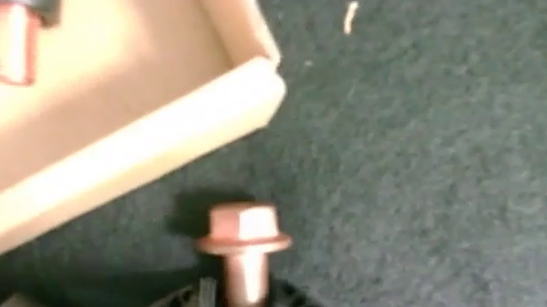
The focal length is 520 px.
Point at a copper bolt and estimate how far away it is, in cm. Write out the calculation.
Location: (11, 23)
Opposite edges: (6, 83), (15, 2)
Apparent size = √((15 − 6)² + (83 − 2)²) = 81 px
True size ≈ 1.6 cm
Distance = focal length × true size ÷ apparent size = 520 × 1.6 ÷ 81 = 10.3 cm
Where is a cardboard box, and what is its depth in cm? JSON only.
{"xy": [158, 62], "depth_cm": 11.6}
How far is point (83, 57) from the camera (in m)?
0.116
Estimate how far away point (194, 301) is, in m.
0.112
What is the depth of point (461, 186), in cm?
12.0
